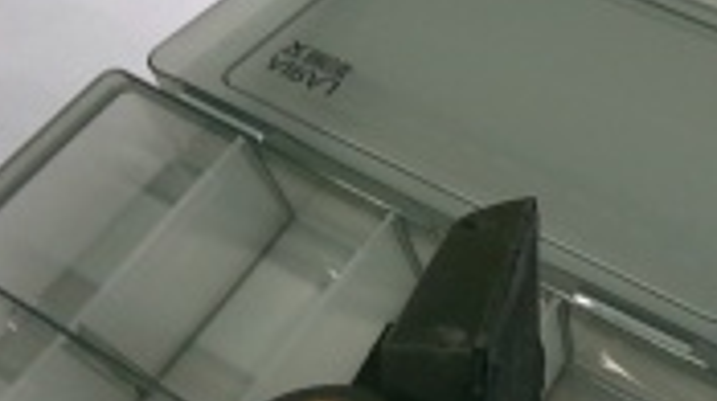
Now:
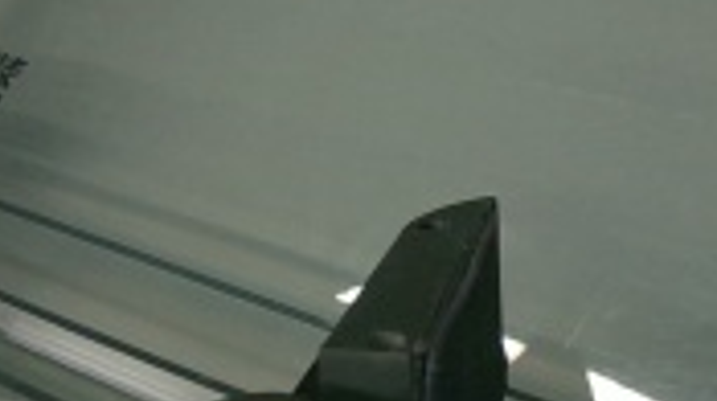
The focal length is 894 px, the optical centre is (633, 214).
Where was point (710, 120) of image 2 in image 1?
out of view
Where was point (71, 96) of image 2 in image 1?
[359, 87]
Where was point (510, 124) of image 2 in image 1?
[623, 168]
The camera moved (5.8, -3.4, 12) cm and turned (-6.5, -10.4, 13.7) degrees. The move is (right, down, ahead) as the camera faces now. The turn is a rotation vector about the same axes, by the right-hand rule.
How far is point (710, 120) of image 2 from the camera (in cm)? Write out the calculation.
Same point in image 1: out of view, so can't triangulate
Depth ≈ 13.2 cm
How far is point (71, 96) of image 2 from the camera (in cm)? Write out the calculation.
Same point in image 1: (359, 87)
Lens distortion: small
Corrected for the turn = (359, 87) rotated by (6.5, 10.4, -13.7) degrees = (491, 38)
Shift in x = 491 − 71 = 420 px
Pixels from centre = 491 − 633 = -142 px
Depth = (focal length × move right − pixels from centre × move ahead) / shift = (894 × 5.8 − (-142) × 12) / 420 = (5185.2 − (-1704)) / 420 = 6889.2 / 420 = 16.4 cm
